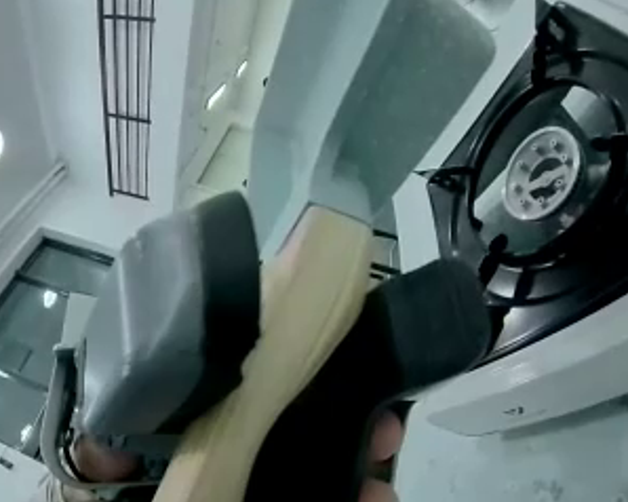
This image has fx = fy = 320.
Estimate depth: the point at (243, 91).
26.7 feet
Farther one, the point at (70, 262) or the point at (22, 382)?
the point at (70, 262)
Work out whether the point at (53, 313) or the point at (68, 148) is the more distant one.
the point at (68, 148)
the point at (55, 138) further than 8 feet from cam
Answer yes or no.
yes
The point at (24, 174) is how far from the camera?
14.5 feet
